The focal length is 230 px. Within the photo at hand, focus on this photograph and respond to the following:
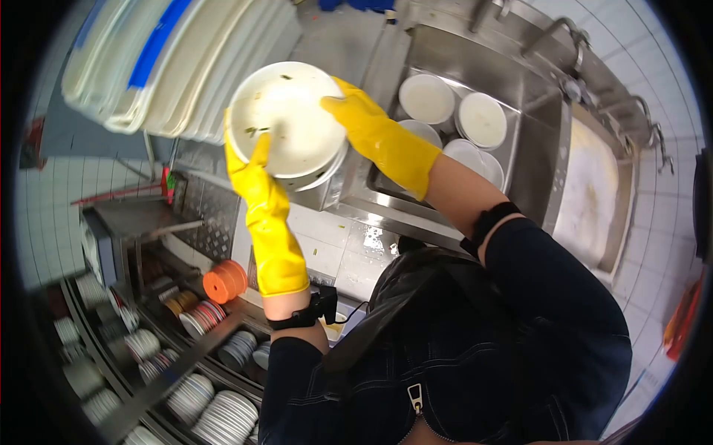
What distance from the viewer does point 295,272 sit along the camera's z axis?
0.321 m

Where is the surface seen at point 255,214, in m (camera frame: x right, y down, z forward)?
(-0.154, 0.009, 0.298)

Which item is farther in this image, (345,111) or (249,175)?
(345,111)

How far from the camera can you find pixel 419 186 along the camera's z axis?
29.8 centimetres

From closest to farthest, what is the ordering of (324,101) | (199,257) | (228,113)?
(228,113) → (324,101) → (199,257)

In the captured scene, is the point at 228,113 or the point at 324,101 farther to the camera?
the point at 324,101

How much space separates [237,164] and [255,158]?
0.132 feet

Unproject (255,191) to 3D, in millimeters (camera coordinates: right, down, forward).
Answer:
(-152, -23, 292)

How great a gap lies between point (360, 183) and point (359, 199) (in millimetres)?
37

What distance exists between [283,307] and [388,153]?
0.911 ft

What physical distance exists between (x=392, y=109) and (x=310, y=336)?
0.743 metres

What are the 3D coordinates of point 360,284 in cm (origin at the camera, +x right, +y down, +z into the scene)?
(-2.2, 48.6, 139.6)

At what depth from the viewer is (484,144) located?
2.192 ft

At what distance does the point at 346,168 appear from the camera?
1.714ft

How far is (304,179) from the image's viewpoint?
0.427 metres

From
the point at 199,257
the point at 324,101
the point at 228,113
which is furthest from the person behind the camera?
the point at 199,257

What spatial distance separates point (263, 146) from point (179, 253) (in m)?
2.044

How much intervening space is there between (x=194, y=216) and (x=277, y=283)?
1762 millimetres

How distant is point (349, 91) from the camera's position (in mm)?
332

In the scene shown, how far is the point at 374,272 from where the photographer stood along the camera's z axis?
141.7cm

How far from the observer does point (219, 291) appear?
50.74 inches

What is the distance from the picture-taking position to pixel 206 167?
1.785ft
